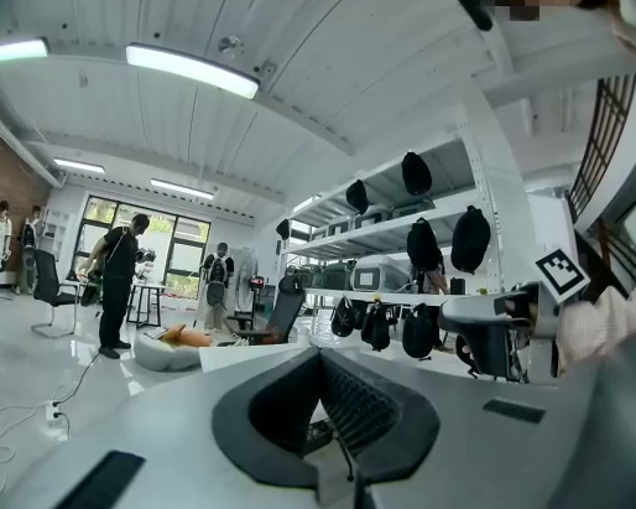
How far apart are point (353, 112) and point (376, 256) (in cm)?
165.5

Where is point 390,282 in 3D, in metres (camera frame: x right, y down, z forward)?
(0.438, 0.171, 1.082)

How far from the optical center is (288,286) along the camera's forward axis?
5.125 ft

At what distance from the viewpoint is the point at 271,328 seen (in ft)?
4.895

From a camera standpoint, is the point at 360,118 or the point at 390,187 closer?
the point at 390,187

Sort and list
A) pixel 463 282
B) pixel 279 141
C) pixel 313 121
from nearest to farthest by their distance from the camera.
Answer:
pixel 463 282 < pixel 313 121 < pixel 279 141

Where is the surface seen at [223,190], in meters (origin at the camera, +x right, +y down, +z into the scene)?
(-2.005, -1.384, 3.618)

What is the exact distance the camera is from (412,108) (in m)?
1.553

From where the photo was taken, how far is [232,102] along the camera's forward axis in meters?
1.614

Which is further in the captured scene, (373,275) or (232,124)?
(232,124)

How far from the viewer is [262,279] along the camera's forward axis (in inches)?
88.09

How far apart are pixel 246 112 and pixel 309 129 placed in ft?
2.531

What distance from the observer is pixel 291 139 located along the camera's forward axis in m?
2.226

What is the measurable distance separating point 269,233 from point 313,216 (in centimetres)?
358.0

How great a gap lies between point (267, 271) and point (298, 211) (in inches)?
140.17

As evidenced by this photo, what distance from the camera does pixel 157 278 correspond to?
367.4 centimetres

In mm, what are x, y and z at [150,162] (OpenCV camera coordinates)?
(-2705, -1515, 2243)

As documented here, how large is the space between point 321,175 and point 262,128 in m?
1.217

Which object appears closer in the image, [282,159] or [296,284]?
[296,284]

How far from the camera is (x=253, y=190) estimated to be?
132.75 inches

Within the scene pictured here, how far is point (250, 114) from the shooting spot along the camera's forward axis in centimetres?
181.8

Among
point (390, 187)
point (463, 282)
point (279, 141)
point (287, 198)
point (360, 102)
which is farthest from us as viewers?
point (287, 198)

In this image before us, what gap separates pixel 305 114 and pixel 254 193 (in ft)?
6.390
